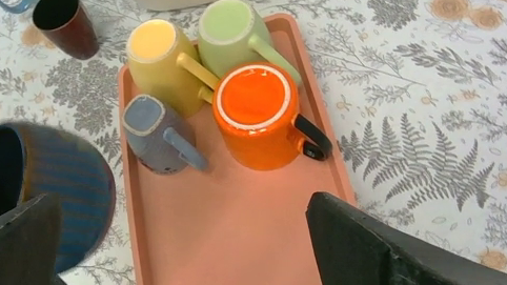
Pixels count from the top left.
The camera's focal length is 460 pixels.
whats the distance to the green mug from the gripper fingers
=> 33.0 centimeters
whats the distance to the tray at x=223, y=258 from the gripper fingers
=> 33.4 centimeters
